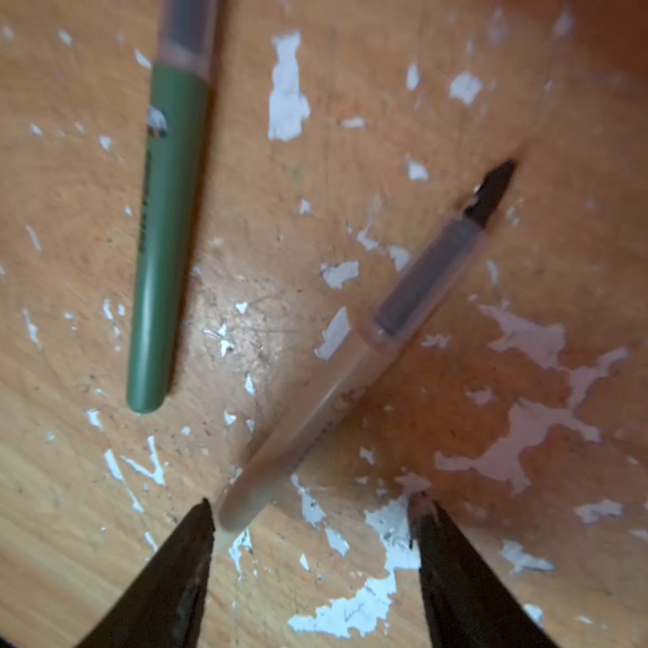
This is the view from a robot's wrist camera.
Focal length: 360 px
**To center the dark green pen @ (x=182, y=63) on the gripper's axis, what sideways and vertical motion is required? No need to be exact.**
Left: 3 centimetres, up: 10 centimetres

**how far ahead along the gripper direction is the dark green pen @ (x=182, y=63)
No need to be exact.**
Around 3 centimetres

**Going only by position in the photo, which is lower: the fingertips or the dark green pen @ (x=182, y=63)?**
The fingertips

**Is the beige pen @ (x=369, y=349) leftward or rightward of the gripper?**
Right

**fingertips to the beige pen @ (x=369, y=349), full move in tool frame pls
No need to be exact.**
Right: 1 centimetre, up: 4 centimetres, forward: 1 centimetre

